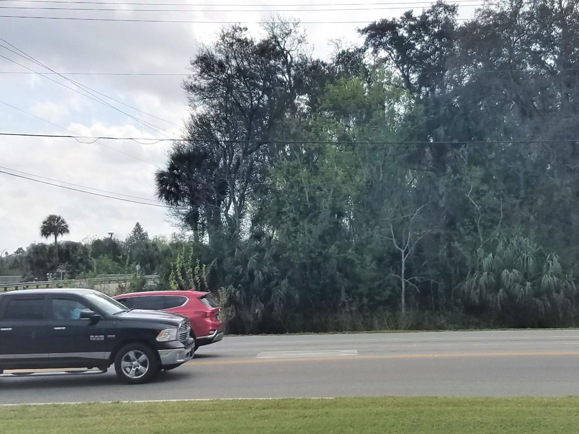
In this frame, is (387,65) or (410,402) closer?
(410,402)

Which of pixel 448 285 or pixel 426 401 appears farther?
pixel 448 285

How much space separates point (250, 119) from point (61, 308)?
101 feet

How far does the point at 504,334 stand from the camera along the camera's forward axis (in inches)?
1046

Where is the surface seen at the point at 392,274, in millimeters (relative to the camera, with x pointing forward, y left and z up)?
(39247, -4705, -2637)

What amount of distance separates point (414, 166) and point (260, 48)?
1149 centimetres

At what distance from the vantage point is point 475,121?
132ft

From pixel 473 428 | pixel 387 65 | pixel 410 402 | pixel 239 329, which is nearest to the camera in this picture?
pixel 473 428

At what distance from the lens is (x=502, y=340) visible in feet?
77.6

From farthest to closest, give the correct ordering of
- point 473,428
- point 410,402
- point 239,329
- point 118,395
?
1. point 239,329
2. point 118,395
3. point 410,402
4. point 473,428

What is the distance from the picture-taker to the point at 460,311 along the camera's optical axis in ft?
120

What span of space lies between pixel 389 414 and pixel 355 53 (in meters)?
36.9

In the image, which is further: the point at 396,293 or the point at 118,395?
the point at 396,293

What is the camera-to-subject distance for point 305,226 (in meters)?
39.3

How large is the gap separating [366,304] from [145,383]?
76.3 ft

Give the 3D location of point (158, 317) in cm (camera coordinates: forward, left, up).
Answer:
(1689, 251, -193)

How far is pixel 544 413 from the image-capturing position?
1116cm

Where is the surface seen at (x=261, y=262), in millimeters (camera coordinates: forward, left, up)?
(39284, 1255, -2048)

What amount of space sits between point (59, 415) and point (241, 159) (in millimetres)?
33342

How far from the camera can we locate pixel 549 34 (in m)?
40.4

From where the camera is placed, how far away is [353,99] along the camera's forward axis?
4220cm

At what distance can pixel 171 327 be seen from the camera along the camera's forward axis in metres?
16.6

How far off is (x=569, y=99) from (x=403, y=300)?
12055 millimetres
